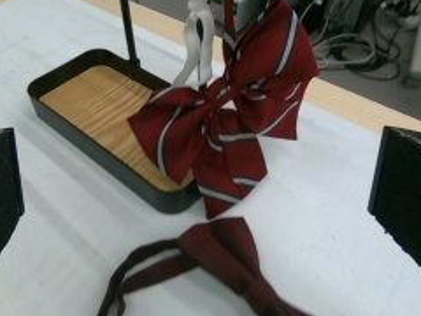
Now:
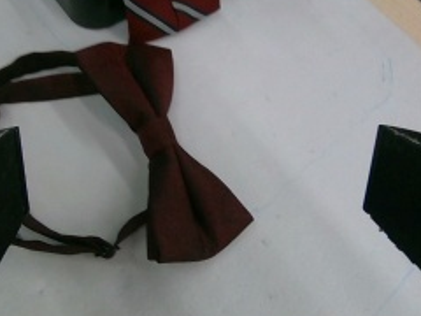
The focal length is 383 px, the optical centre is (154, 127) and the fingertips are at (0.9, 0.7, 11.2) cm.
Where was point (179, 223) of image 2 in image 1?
out of view
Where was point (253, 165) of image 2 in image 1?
[346, 302]
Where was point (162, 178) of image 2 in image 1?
out of view
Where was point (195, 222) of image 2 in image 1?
out of view
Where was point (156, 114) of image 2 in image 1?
[254, 276]
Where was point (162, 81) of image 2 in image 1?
[246, 245]
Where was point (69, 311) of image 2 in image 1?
out of view
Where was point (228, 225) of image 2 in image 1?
out of view
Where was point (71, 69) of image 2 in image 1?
[171, 252]
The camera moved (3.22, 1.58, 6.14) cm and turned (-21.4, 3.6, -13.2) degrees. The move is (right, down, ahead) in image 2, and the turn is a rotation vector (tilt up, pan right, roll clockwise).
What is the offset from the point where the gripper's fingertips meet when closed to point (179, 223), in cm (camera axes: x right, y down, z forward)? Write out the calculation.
In image 1: out of view, so can't triangulate
Depth ~ 16.6 cm
Right of the camera = (x - centre x) * depth / focal length = (179 - 154) * 16.6 / 383 = 1.1 cm
Down from the camera = (y - centre y) * depth / focal length = (223 - 127) * 16.6 / 383 = 4.2 cm
Offset = (right, down, depth) - fingertips = (1.1, 4.2, 16.6) - (0.9, 0.7, 11.2) = (0.2, 3.5, 5.4) cm
Is that point where the fingertips would close? no
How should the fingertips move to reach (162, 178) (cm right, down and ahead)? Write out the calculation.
In image 1: out of view, so can't triangulate
Depth ~ 17.4 cm
Right of the camera = (x - centre x) * depth / focal length = (162 - 154) * 17.4 / 383 = 0.4 cm
Down from the camera = (y - centre y) * depth / focal length = (178 - 127) * 17.4 / 383 = 2.3 cm
Offset = (right, down, depth) - fingertips = (0.4, 2.3, 17.4) - (0.9, 0.7, 11.2) = (-0.5, 1.6, 6.2) cm
Is that point where the fingertips would close? no
